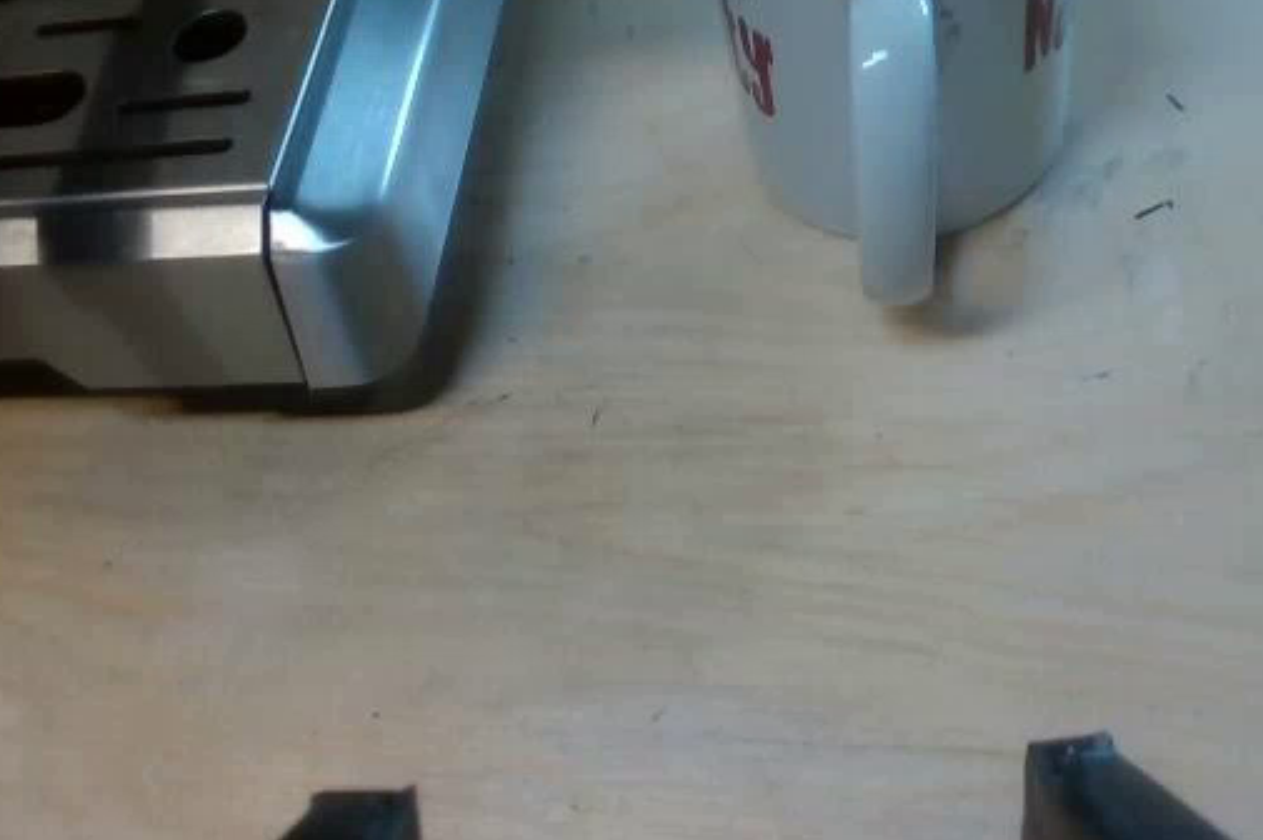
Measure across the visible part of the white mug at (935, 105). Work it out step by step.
Real size ≈ 7.5 cm
Endpoints: (744, 105), (1066, 105)
Apparent size = 1066 − 744 = 322 px
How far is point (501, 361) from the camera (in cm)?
37.0
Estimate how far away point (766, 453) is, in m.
0.34
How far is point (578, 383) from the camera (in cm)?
36.1
